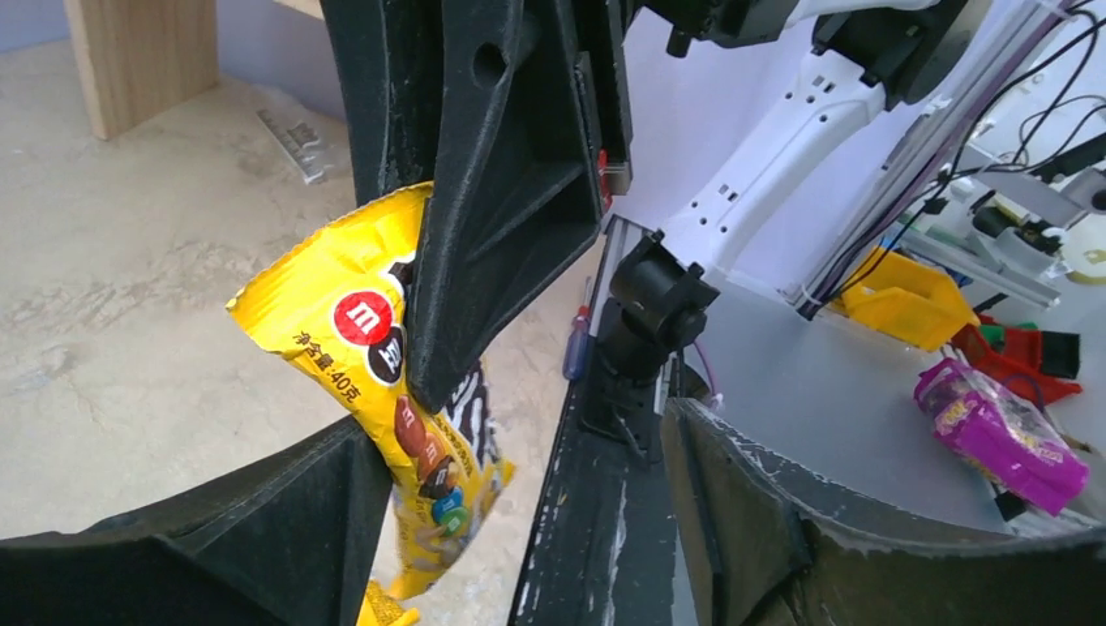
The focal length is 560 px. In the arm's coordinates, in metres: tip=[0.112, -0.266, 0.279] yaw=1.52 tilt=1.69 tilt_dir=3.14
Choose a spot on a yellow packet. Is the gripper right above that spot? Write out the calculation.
Yellow packet: at (316, 309)
Going straight down, the gripper lands at: (508, 462)
Offset right in the picture ~ -0.054 m
Offset up in the picture ~ -0.010 m, ignoring height (the point only appears above the landing spot because of the viewpoint)
Picture right, in the arm's axes = (cos(yaw), sin(yaw)) = (cos(1.52), sin(1.52)) = (0.051, 0.999)
Picture up, in the arm's axes = (-sin(yaw), cos(yaw)) = (-0.999, 0.051)
Move = offset right * picture right + offset up * picture up = -0.054 * (0.051, 0.999) + (-0.010) * (-0.999, 0.051) = (0.007, -0.054) m
Target = tip + move = (0.112, -0.266) + (0.007, -0.054) = (0.119, -0.320) m
Distance to move = sqrt(0.007**2 + (-0.054)**2) = 0.054 m
Lined up (within 0.02 m)? 0.054 >= 0.02, so no
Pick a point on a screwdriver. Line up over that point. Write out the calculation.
Screwdriver: at (578, 339)
Going straight down, the gripper lands at: (508, 462)
Offset right in the picture ~ 0.111 m
Offset up in the picture ~ 0.328 m
Picture right, in the arm's axes = (cos(yaw), sin(yaw)) = (cos(1.52), sin(1.52)) = (0.051, 0.999)
Picture up, in the arm's axes = (-sin(yaw), cos(yaw)) = (-0.999, 0.051)
Move = offset right * picture right + offset up * picture up = 0.111 * (0.051, 0.999) + 0.328 * (-0.999, 0.051) = (-0.322, 0.128) m
Target = tip + move = (0.112, -0.266) + (-0.322, 0.128) = (-0.210, -0.138) m
Distance to move = sqrt((-0.322)**2 + 0.128**2) = 0.347 m
Lined up before the move (within 0.02 m)? 0.347 >= 0.02, so no
